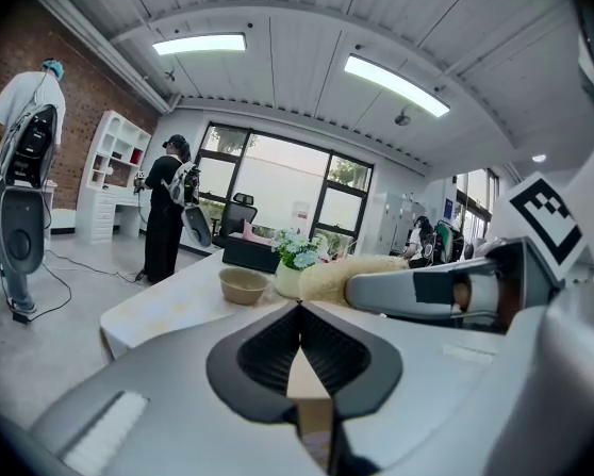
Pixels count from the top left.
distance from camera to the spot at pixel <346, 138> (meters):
2.5
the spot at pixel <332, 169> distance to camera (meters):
3.0
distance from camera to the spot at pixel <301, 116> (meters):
2.4
